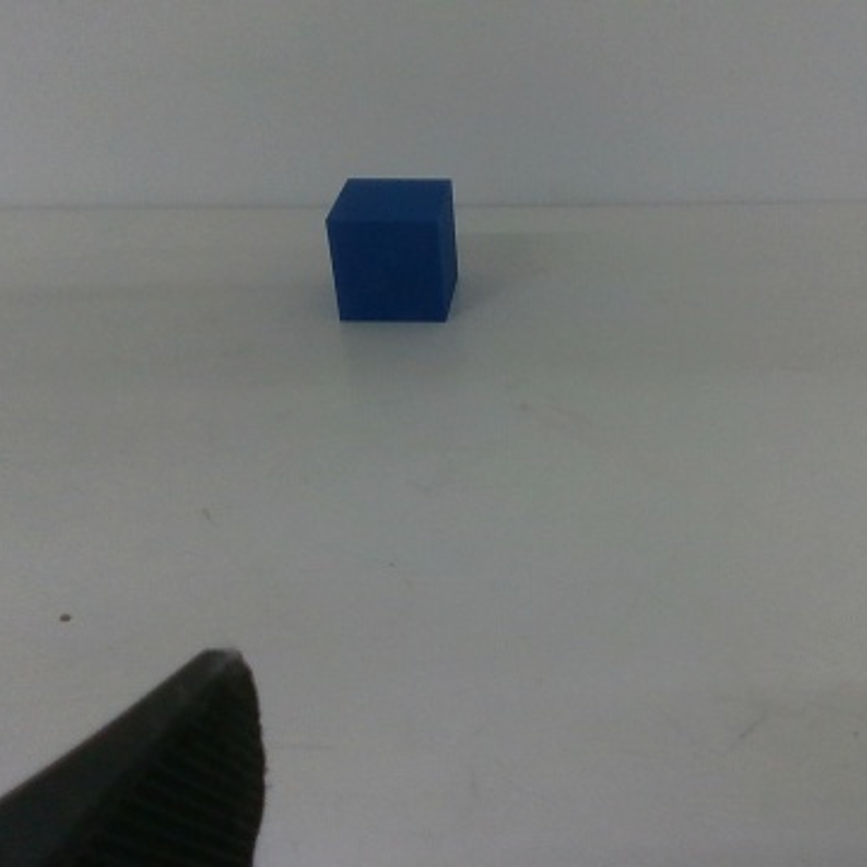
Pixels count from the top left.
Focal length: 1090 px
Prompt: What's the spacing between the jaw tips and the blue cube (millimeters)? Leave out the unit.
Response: 402

